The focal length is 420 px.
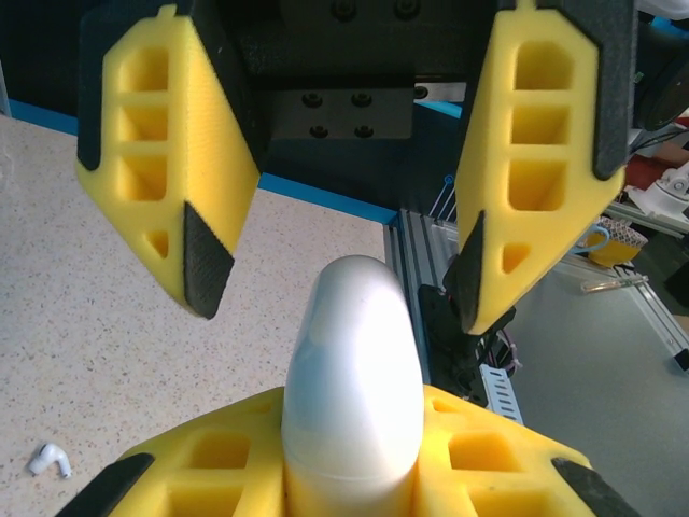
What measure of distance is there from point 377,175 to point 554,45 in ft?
2.30

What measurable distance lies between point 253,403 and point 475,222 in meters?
0.06

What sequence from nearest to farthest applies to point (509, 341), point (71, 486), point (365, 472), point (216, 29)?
point (365, 472)
point (216, 29)
point (71, 486)
point (509, 341)

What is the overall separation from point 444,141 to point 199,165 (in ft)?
2.27

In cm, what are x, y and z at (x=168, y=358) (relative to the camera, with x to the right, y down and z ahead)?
(-18.4, 10.5, 43.7)

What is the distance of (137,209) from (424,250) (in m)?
0.67

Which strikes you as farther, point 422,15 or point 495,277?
point 422,15

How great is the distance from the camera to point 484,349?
58.5cm

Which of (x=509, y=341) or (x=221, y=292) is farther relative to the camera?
(x=509, y=341)

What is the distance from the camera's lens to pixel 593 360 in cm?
65.8

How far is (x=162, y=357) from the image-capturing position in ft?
1.43

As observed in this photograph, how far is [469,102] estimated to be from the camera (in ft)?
0.35

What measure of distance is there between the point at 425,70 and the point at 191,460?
0.387 feet

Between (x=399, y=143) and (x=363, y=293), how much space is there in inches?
27.39

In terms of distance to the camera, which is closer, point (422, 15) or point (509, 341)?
point (422, 15)

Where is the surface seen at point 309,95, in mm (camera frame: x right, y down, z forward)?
(-11, -52, 133)

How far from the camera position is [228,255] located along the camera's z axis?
0.11 m

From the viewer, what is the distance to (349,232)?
706 millimetres

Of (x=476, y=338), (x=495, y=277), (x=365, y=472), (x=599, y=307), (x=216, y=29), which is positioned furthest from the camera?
(x=599, y=307)

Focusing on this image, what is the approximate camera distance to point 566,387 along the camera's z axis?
59.5 cm

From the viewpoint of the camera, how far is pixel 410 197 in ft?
2.63

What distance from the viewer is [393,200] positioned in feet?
2.65

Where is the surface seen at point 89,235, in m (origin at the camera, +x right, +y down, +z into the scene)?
(-0.322, -0.029, 0.526)
